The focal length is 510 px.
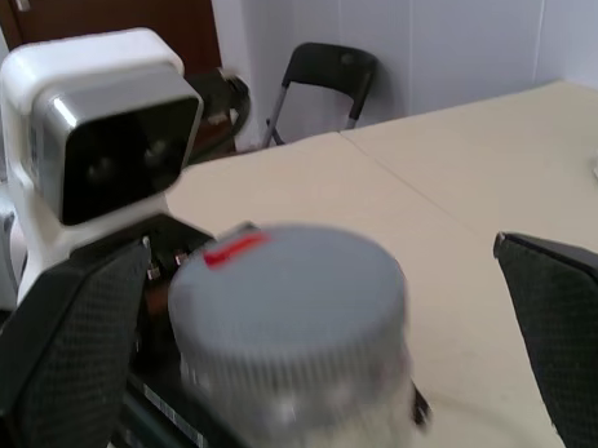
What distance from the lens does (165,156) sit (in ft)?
0.460

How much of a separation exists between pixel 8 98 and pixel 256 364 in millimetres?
83

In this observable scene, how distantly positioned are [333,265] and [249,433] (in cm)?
3.6

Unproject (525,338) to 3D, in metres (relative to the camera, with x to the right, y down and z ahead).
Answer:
(0.041, 0.021, 0.093)

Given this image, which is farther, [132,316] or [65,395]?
[132,316]

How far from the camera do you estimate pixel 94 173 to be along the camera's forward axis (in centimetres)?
12.5

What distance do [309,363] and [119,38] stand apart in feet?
0.312

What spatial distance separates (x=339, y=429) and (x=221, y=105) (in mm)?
111

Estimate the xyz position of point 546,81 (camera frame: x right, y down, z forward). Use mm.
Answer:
(419, -241, 864)

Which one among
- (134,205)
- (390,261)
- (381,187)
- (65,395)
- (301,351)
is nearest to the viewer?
(65,395)

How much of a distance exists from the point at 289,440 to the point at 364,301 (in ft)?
0.093

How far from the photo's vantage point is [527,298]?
3.65 inches

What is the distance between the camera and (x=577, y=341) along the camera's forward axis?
77 mm

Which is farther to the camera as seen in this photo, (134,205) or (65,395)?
(134,205)

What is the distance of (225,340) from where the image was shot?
0.297 ft

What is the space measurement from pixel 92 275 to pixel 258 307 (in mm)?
32

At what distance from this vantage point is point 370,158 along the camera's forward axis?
2.069ft

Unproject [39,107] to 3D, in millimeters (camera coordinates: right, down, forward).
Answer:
(-58, -26, 111)

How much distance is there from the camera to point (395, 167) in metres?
0.601

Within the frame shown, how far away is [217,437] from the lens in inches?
4.05

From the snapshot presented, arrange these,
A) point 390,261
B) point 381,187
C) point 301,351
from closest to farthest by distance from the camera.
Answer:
1. point 301,351
2. point 390,261
3. point 381,187

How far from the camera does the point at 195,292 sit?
105 mm
